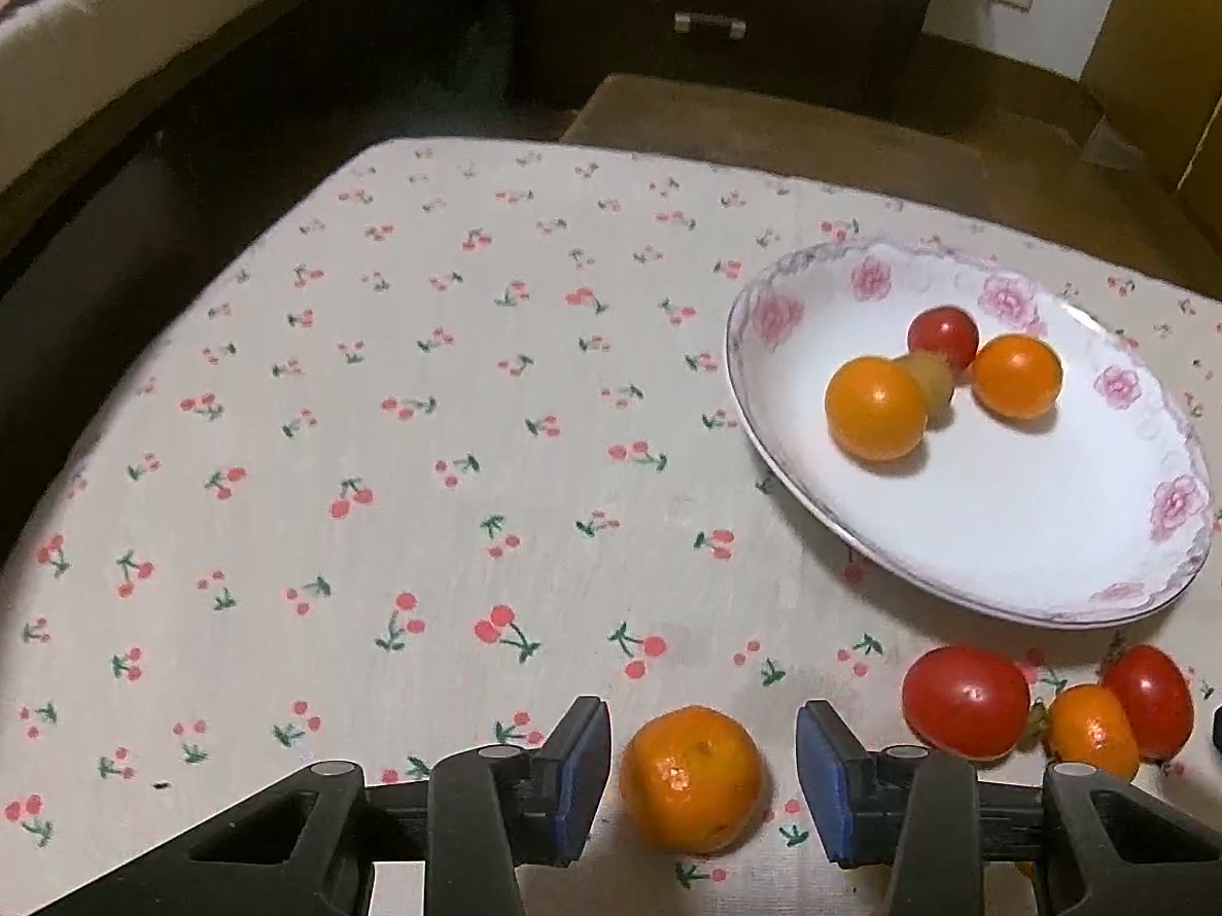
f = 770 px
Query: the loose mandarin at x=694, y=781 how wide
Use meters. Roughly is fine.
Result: I'd say 0.03 meters.
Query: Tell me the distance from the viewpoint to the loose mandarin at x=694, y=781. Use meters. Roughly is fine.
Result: 0.17 meters or so.
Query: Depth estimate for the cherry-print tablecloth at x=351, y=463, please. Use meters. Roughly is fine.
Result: Roughly 0.23 meters from the viewpoint.
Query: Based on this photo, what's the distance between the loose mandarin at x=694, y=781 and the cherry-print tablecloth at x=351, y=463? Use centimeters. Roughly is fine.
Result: Looks like 15 centimeters.
